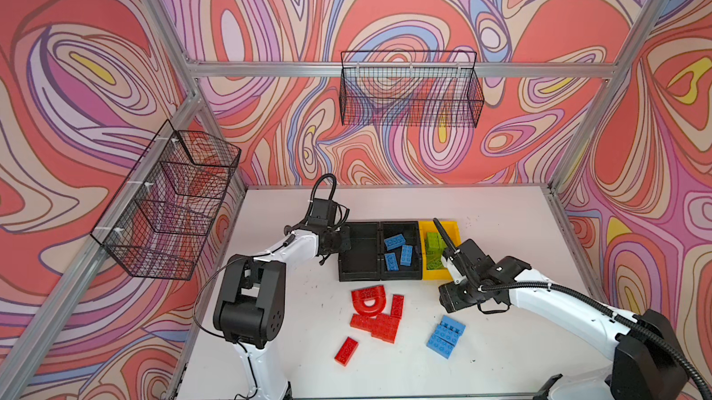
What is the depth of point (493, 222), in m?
1.142
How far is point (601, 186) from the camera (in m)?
1.021
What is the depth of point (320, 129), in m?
1.106
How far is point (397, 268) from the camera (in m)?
0.986
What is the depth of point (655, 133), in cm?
81.3
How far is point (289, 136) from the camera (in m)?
1.116
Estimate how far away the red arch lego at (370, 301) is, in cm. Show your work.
Endpoints: (354, 304), (385, 298)
Actual size ≈ 9.2 cm
Size in pixels = √((385 − 354)² + (304 − 298)²) = 32 px
Focal length ≈ 330 px
Distance = focal length × actual size / size in pixels = 330 × 9.2 / 32 = 94.9 cm
